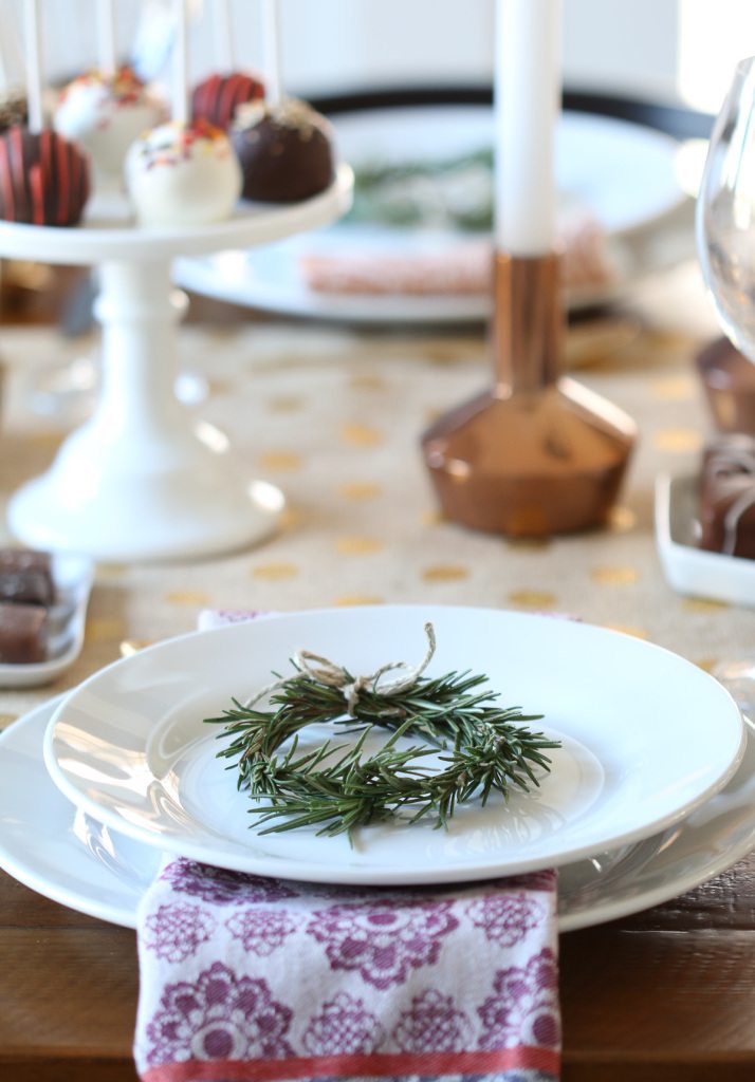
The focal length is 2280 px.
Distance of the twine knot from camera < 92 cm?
yes
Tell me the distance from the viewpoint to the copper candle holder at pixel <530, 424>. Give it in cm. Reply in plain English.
The copper candle holder at pixel <530, 424> is at a depth of 94.8 cm.
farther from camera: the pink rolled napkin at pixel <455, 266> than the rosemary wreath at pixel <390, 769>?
yes
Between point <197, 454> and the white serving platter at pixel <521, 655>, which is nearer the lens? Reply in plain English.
Weighing the white serving platter at pixel <521, 655> against point <197, 454> for camera distance, the nearer is the white serving platter at pixel <521, 655>.
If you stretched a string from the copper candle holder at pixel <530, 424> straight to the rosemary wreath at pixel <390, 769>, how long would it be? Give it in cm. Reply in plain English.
The 3D distance between the copper candle holder at pixel <530, 424> and the rosemary wreath at pixel <390, 769> comes to 33.8 cm.
